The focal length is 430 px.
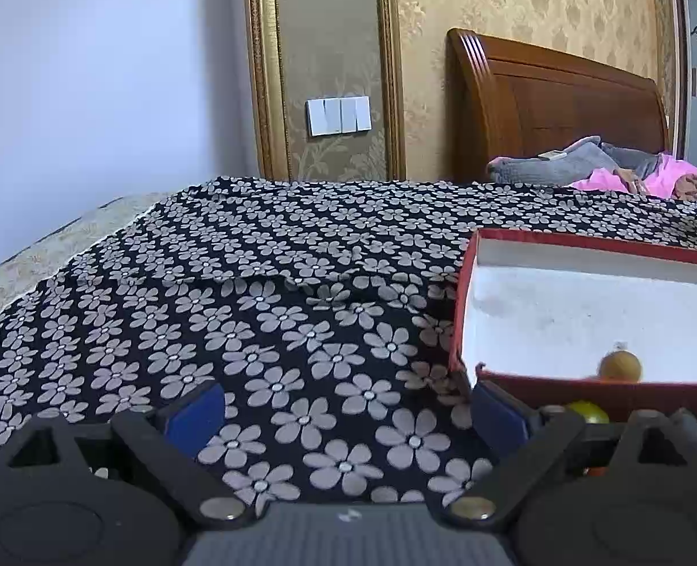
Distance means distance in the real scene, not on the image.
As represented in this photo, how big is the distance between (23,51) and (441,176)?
3.851ft

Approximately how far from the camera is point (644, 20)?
5.596ft

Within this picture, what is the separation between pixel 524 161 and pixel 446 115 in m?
0.274

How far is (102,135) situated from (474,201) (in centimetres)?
75.9

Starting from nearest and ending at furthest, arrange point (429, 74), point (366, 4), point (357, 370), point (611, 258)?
point (357, 370)
point (611, 258)
point (366, 4)
point (429, 74)

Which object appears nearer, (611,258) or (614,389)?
(614,389)

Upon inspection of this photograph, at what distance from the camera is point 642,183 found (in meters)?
0.994

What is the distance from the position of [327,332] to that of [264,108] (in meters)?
0.737

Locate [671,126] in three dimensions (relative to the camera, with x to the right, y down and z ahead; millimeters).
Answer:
(2244, -1087, 2188)

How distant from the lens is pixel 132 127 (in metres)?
0.810

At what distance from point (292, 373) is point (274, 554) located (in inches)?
8.47

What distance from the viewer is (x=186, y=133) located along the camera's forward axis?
35.29 inches

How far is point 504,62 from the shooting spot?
3.842ft

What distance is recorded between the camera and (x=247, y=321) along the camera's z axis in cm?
32.3

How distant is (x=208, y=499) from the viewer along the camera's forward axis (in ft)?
0.201

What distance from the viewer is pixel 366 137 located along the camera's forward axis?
1.050 metres

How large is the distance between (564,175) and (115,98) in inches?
47.99

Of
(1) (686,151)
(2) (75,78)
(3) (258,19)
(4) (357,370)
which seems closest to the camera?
(4) (357,370)

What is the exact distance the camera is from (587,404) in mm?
185

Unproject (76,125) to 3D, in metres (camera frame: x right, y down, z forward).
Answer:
(-0.572, -0.331, 0.722)

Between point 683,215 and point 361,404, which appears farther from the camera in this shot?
point 683,215

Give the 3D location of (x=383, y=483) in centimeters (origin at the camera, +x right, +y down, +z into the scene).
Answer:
(1.6, 9.3, 18.3)

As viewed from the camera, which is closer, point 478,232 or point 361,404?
point 361,404
